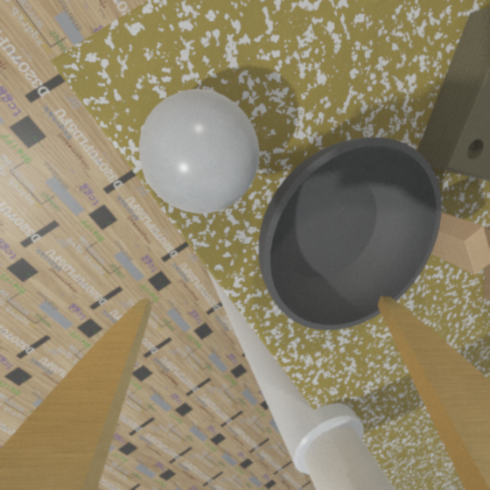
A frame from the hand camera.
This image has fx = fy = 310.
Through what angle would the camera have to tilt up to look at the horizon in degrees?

61

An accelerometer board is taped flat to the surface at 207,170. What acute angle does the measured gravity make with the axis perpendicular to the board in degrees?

9

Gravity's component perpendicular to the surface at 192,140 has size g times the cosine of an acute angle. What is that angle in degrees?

23

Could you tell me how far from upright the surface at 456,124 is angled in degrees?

0

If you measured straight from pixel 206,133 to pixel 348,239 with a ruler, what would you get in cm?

16.8

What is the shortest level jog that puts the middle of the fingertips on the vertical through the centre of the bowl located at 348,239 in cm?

9.8

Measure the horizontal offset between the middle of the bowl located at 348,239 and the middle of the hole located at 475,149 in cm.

11.9

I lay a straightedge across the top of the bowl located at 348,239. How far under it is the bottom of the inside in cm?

3.9

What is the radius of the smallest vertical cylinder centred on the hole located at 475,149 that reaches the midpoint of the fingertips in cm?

20.5

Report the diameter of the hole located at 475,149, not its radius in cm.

1.5

